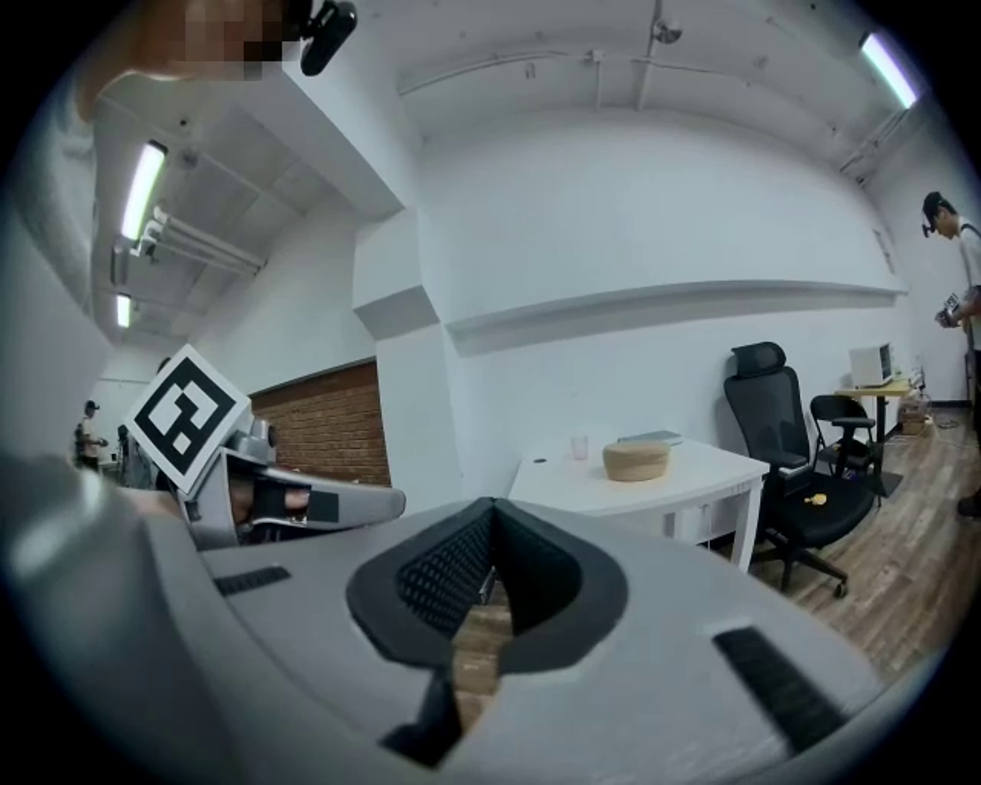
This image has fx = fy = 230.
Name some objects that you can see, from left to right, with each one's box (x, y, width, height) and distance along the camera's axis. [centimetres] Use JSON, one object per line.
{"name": "clear glass cup", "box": [570, 435, 19, 25], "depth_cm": 96.1}
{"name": "woven basket", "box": [602, 442, 68, 39], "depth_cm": 63.7}

